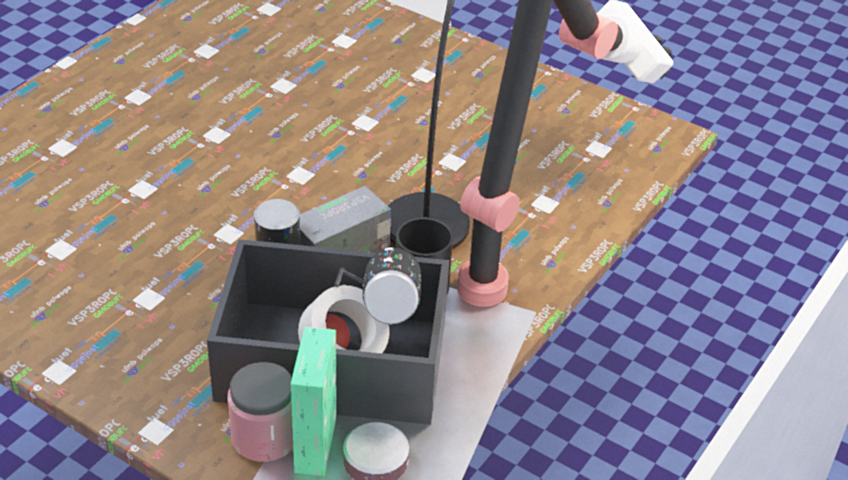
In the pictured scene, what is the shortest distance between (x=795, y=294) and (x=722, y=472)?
6.085 ft

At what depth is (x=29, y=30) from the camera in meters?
3.910

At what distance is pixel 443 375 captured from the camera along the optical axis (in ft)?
6.167

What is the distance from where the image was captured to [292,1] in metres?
2.591

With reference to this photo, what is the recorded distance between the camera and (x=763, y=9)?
13.626 ft

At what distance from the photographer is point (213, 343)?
1750mm

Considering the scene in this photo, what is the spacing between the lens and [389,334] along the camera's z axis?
6.335ft

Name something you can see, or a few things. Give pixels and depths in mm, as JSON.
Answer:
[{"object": "can", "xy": [375, 452], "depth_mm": 1728}]

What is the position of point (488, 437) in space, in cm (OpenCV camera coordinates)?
(13.7, 41.8, 283.6)

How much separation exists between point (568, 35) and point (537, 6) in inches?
8.13

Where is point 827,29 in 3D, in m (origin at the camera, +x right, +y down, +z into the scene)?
(1.229, -0.641, 4.082)

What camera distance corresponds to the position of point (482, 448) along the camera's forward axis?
281.4cm

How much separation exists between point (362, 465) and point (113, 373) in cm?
39.6

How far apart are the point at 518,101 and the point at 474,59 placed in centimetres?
70.0

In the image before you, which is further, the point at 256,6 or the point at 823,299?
the point at 256,6

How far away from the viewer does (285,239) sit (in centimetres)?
193.7

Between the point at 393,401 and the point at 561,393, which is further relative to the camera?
the point at 561,393
